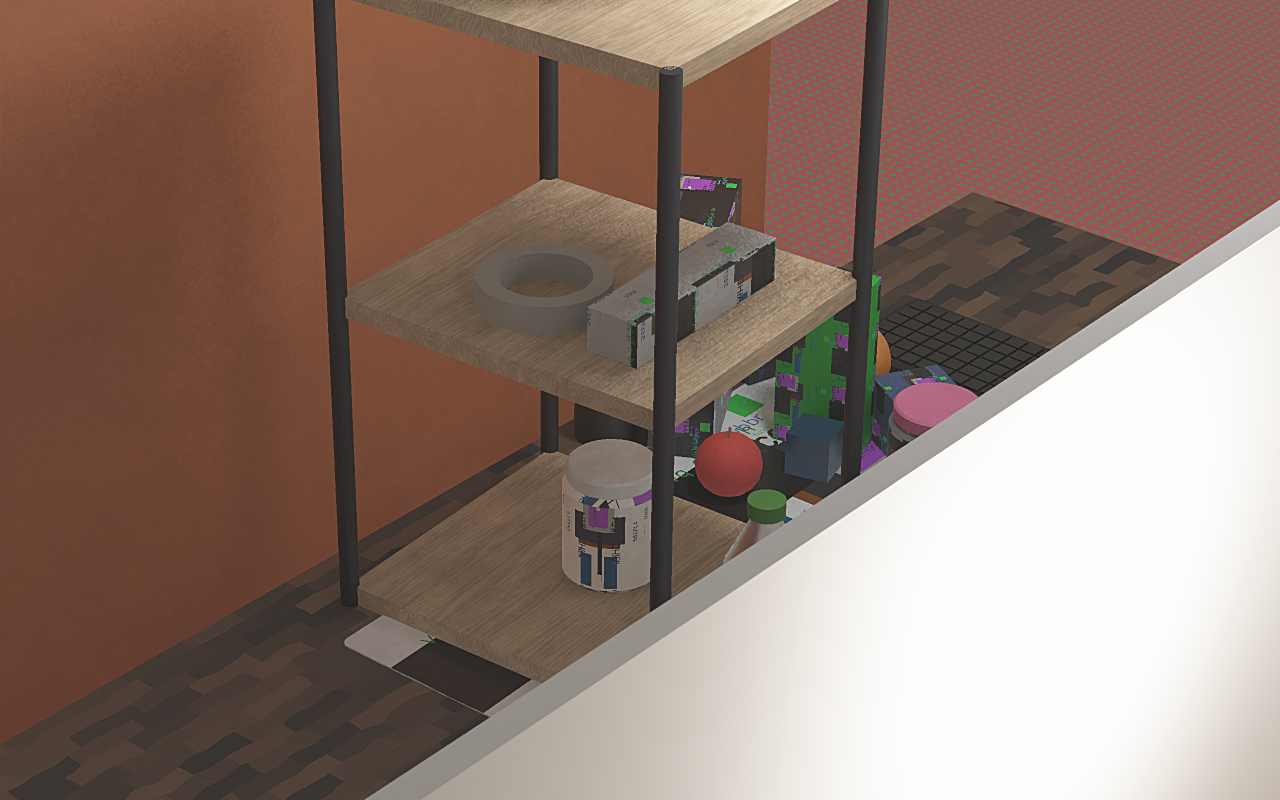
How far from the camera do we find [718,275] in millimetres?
2178

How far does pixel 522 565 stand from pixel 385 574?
0.12 metres

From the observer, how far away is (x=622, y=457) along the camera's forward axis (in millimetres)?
2331

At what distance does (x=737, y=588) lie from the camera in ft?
4.89

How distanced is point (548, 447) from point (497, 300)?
39.3 centimetres

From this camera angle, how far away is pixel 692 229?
2331 mm

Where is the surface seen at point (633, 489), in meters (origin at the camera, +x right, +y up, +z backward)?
(-0.005, -0.073, -2.299)

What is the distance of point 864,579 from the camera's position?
5.231 feet

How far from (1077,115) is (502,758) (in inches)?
143.09

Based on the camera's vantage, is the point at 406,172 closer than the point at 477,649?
No

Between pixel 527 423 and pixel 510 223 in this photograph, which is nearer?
pixel 510 223

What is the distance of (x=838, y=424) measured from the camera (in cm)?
254.6

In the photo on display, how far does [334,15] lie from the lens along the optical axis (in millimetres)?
2102

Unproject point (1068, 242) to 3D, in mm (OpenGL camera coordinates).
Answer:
(450, 165, -2970)

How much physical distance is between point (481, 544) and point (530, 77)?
0.66 m

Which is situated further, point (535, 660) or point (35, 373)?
point (35, 373)

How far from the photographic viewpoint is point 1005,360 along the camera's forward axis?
2708mm
